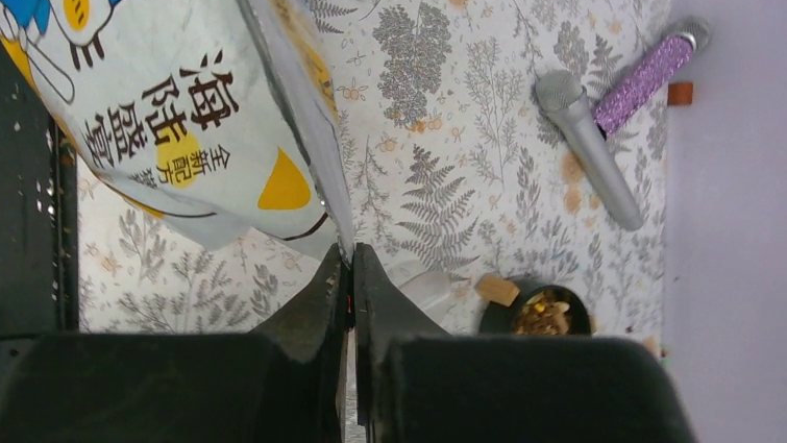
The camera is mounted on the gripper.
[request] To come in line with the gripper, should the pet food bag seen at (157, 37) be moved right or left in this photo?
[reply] right
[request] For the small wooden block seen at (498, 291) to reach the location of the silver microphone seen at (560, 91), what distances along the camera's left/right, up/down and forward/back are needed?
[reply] right 7.4 cm, then up 21.1 cm, then forward 2.2 cm
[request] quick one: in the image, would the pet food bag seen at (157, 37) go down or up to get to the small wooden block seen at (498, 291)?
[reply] down
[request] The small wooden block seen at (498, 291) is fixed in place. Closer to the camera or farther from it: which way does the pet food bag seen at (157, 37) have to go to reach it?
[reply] farther
